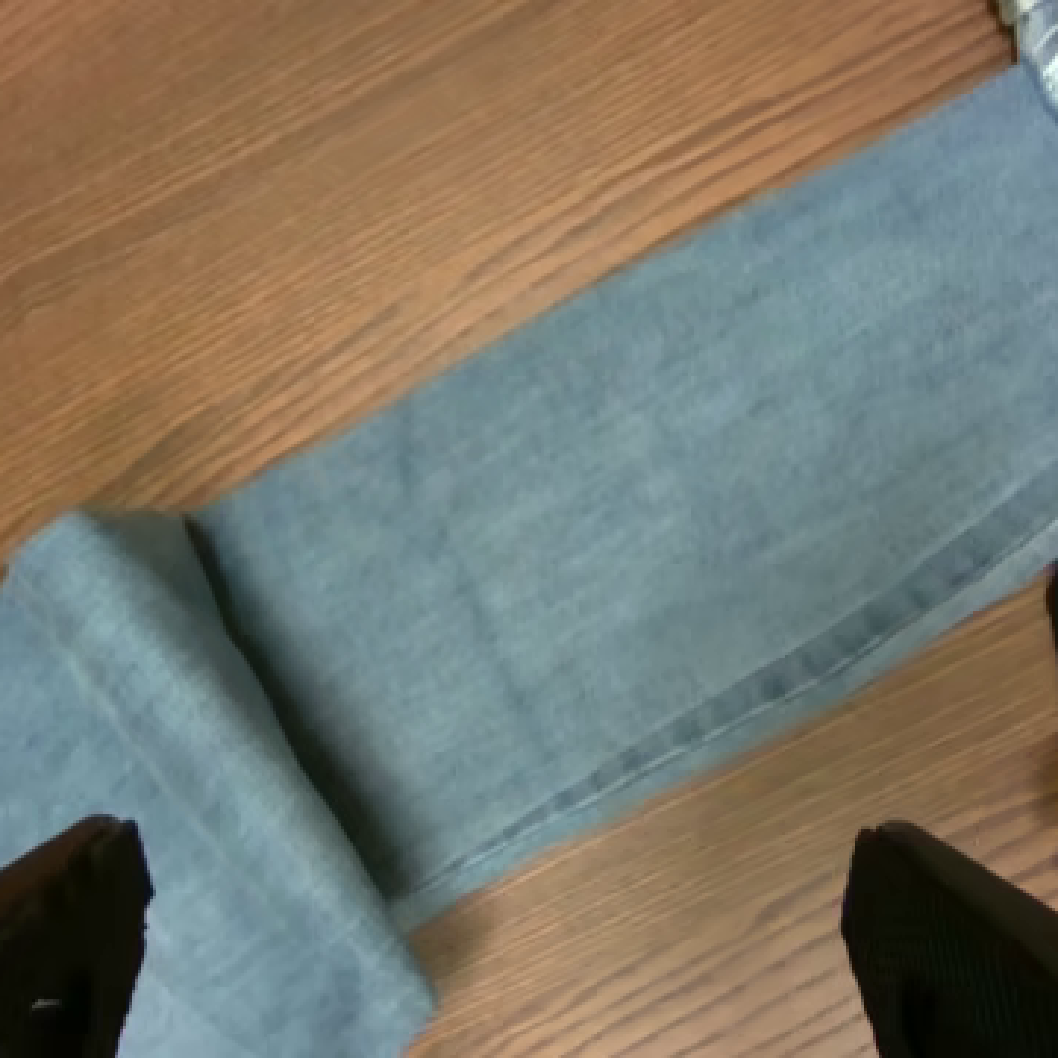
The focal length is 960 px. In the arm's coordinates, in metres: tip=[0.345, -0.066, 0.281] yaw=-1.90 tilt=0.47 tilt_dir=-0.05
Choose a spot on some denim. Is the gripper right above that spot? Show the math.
Denim: pixel (368, 674)
Going straight down, the gripper lands at: (601, 630)
Gap right in the picture ~ -0.097 m
Gap up in the picture ~ -0.020 m
Picture right, in the arm's axes = (cos(yaw), sin(yaw)) = (cos(-1.90), sin(-1.90)) = (-0.323, -0.946)
Picture up, in the arm's axes = (-sin(yaw), cos(yaw)) = (0.946, -0.323)
Move = gap right * picture right + gap up * picture up = -0.097 * (-0.323, -0.946) + (-0.020) * (0.946, -0.323) = (0.012, 0.098) m
Goal = tip + move = (0.345, -0.066) + (0.012, 0.098) = (0.357, 0.032) m
Length of the move = sqrt(0.012**2 + 0.098**2) = 0.099 m
Lined up (within 0.02 m)? 0.099 >= 0.02, so no
